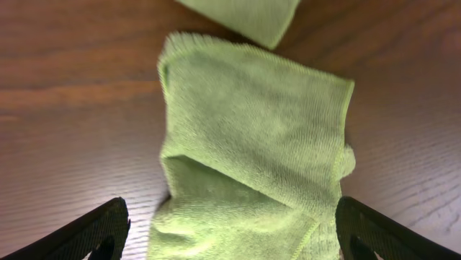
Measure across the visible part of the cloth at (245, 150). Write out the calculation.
Actual span ≈ 15.9 cm
Edge pixels: (163, 146), (353, 156)
Apparent span = √((353 - 163)² + (156 - 146)²) = 190 px
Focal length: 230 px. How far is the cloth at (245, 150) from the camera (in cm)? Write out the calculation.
Depth = focal length · actual span / apparent span = 230 · 15.9 / 190 = 19.2 cm
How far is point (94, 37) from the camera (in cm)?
18.2
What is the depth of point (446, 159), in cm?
22.3
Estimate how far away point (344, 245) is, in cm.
8.8
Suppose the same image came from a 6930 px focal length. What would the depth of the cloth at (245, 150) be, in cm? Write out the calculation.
Depth = focal length · actual span / apparent span = 6930 · 15.9 / 190 = 579.9 cm
